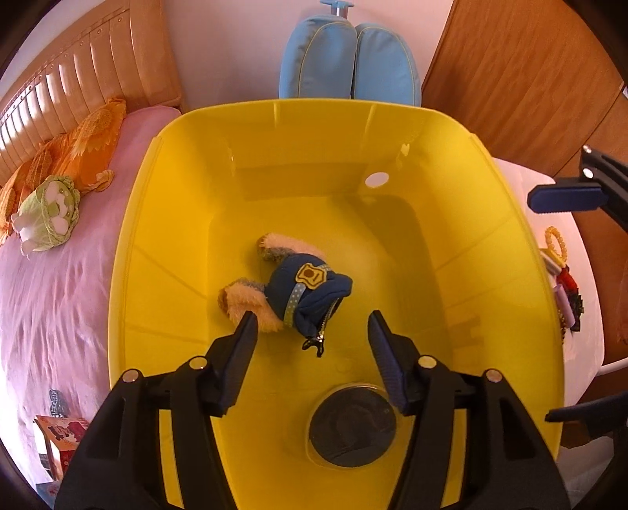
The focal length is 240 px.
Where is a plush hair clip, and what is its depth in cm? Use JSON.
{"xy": [304, 293], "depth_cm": 14.4}
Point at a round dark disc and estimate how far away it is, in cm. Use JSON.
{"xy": [354, 424], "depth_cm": 14.6}
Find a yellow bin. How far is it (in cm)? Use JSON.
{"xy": [411, 209], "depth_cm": 24.5}
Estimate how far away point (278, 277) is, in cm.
16.0
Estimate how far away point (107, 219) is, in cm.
45.8
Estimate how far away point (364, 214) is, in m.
0.239
